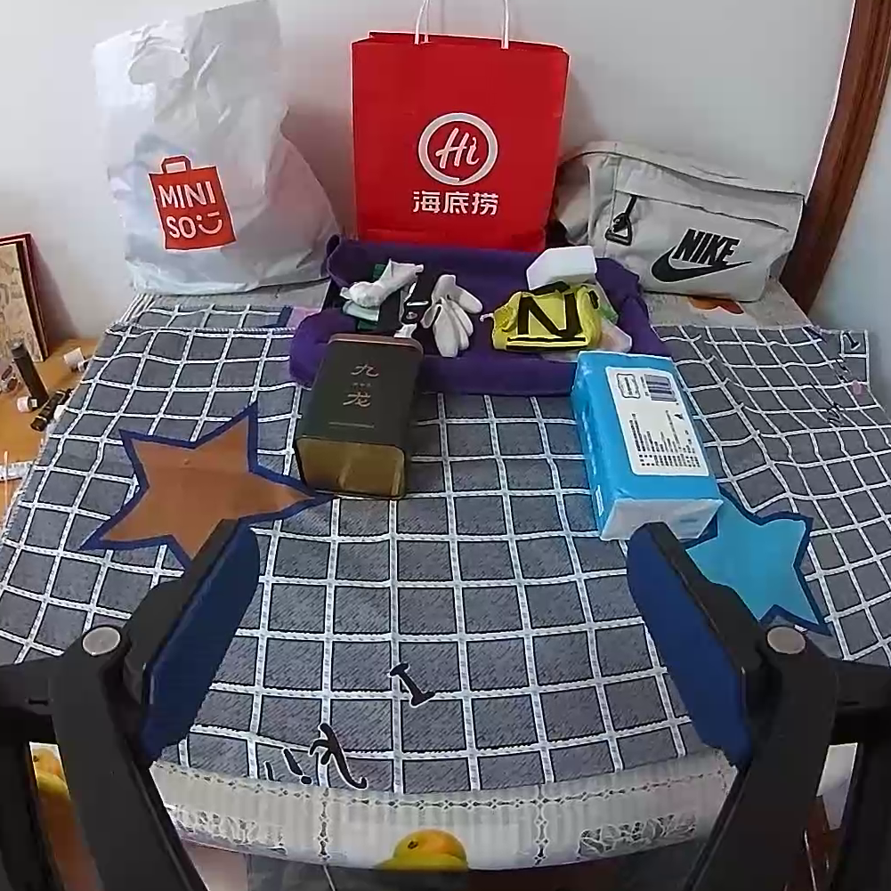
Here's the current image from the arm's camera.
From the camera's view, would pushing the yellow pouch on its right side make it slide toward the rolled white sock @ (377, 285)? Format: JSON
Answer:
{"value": "yes"}
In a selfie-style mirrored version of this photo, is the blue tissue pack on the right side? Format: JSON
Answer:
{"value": "no"}
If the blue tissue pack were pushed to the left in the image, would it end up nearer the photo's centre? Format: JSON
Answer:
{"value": "yes"}
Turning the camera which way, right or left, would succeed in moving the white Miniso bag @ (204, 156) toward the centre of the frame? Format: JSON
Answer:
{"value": "left"}
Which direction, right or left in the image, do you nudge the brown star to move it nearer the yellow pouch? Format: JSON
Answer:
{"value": "right"}
